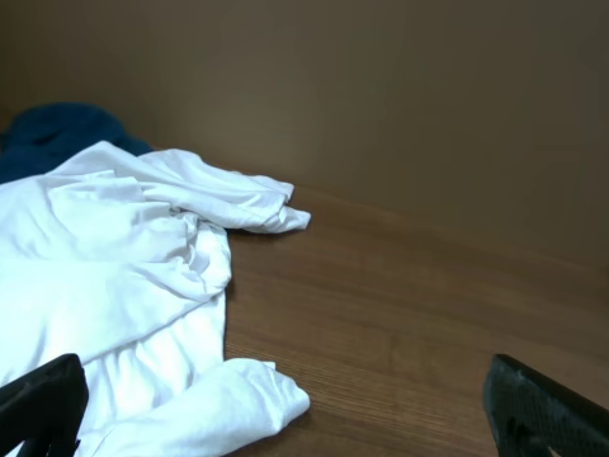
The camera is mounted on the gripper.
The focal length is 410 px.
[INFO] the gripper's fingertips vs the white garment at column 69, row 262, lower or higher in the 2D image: lower
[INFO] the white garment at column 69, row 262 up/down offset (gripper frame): down: 9 centimeters
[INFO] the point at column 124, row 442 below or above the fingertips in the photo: below
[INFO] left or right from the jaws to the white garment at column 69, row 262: left
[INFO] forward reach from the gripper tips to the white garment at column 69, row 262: 21 centimeters
